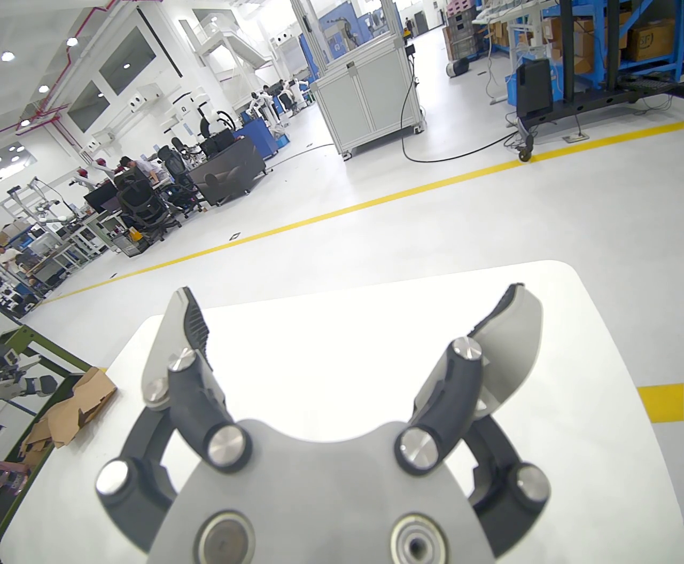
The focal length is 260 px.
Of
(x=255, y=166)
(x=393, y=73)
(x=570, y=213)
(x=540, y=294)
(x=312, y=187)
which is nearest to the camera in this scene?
(x=540, y=294)

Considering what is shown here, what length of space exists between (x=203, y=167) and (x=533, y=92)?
3057 millimetres

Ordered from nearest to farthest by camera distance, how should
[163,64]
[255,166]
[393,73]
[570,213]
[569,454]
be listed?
[569,454] → [570,213] → [393,73] → [255,166] → [163,64]

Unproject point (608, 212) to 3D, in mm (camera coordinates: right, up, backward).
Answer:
(1218, 244, -1029)

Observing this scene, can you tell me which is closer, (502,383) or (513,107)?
(502,383)

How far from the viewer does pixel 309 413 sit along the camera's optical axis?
34.4cm

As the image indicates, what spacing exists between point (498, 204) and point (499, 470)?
163.7 cm

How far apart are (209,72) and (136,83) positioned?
4.571ft

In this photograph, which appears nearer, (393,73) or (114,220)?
(393,73)

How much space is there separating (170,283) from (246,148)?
5.918 ft

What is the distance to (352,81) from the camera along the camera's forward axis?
2213 mm

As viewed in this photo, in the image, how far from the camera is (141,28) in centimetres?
416.7

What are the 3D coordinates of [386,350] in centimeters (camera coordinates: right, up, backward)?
(7.2, -11.7, -36.1)

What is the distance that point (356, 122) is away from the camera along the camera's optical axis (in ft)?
7.92

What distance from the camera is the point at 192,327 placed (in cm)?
9.3

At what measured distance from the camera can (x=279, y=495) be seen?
49mm

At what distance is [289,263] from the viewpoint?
1802 millimetres

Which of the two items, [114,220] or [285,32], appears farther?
[285,32]

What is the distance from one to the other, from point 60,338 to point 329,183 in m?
3.22

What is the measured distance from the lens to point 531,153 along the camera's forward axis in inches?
62.66

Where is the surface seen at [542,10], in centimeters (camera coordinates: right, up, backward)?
(146.0, 180.4, -154.5)

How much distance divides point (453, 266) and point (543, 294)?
0.94 metres

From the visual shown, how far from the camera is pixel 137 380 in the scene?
0.55 m
